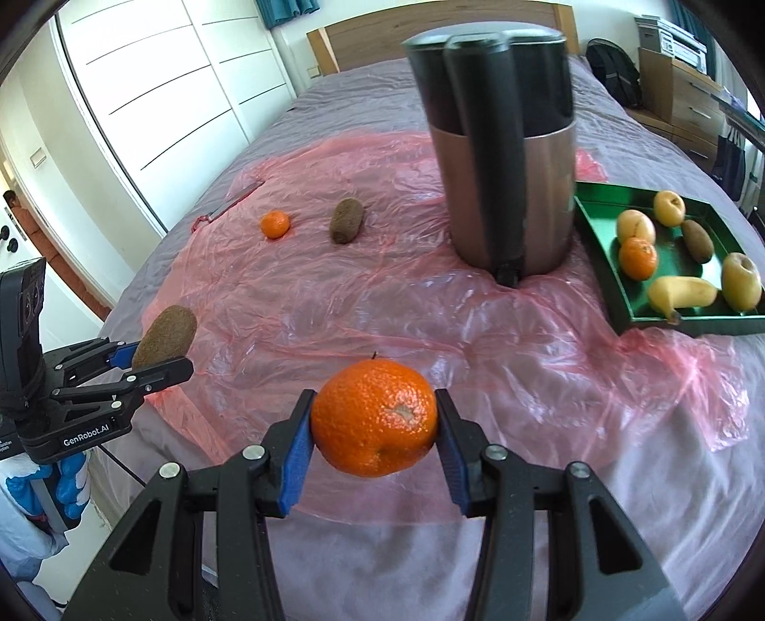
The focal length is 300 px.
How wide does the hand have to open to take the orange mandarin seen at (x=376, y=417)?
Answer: 5 cm
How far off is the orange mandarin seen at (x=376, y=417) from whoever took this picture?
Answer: 9 cm
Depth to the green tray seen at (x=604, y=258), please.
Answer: 21 cm
